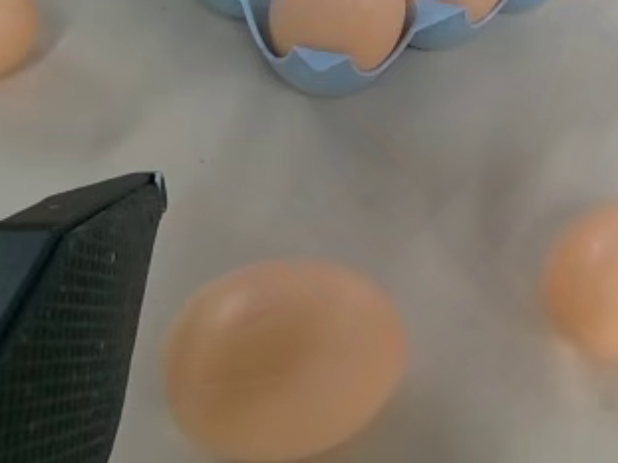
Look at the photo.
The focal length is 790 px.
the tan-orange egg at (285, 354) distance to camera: 6.1 in
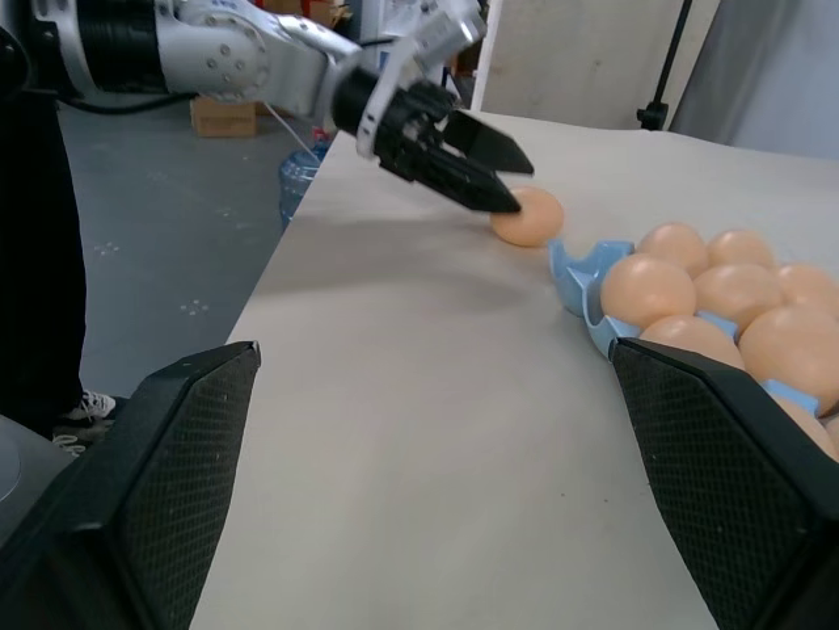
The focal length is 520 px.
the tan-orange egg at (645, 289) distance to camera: 9.4 in
